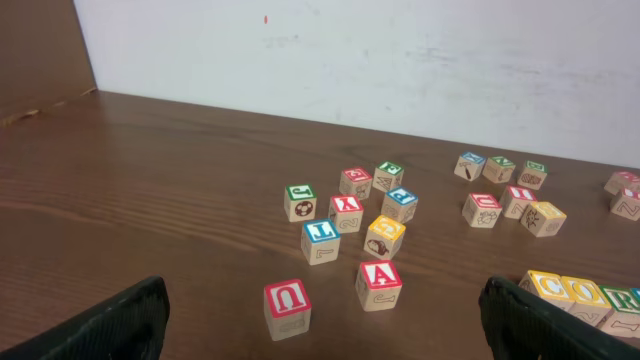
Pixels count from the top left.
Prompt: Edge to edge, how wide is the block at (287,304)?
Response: About 3.4cm

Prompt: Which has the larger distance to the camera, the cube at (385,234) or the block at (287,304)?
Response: The cube

